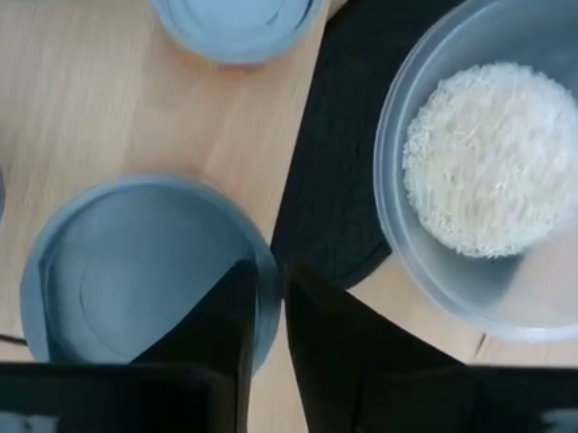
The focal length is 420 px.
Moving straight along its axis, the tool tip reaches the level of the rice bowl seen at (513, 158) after 11.4 cm.
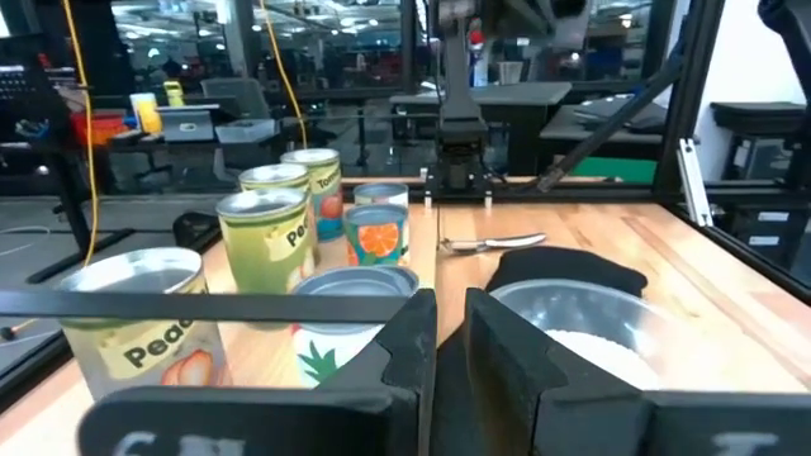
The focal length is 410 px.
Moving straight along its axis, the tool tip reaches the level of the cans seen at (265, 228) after 18.6 cm.
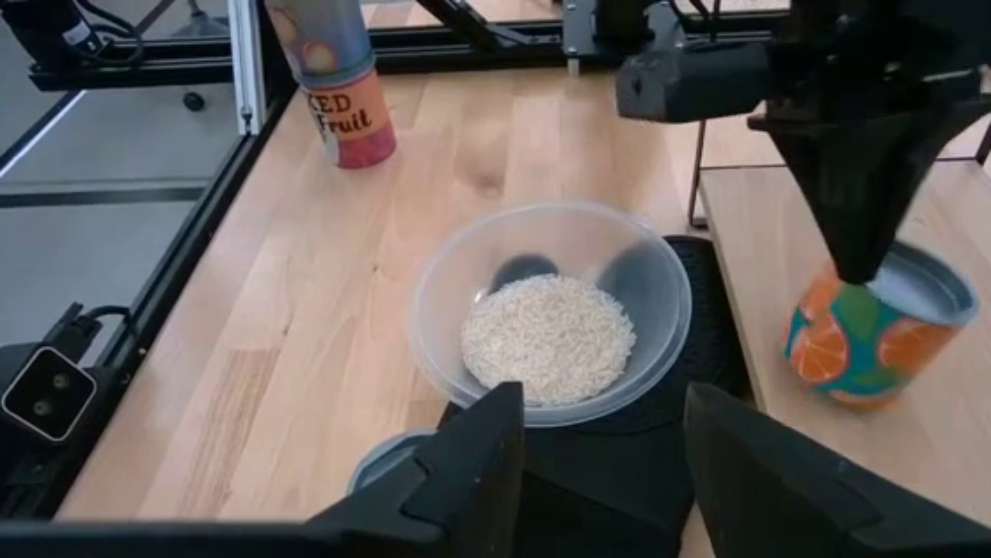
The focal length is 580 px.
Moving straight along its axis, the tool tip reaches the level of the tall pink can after 39.8 cm.
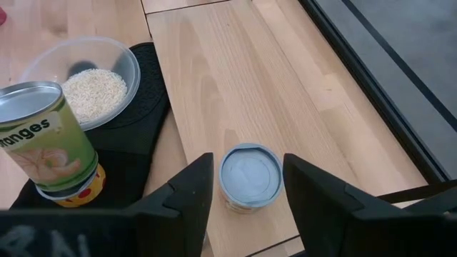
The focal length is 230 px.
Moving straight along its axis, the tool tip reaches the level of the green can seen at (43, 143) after 9.8 cm.
